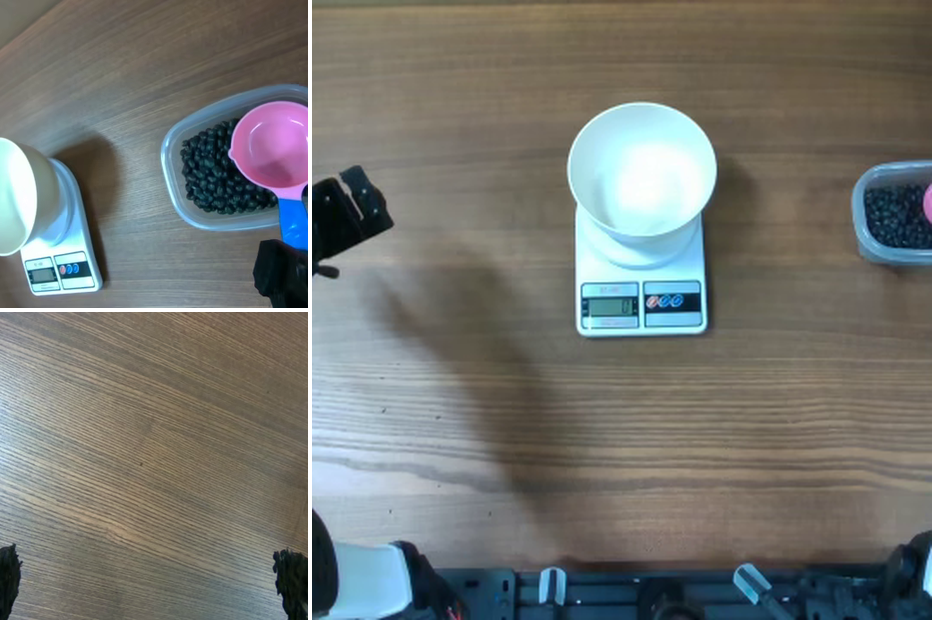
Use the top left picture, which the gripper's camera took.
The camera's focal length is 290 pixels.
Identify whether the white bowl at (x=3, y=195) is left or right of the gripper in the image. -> left
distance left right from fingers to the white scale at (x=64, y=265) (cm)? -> 9.4 cm to the left
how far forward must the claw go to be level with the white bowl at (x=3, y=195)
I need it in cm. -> 32.5 cm
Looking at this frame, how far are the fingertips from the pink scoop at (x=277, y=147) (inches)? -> 8.8 in
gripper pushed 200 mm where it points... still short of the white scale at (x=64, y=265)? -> yes
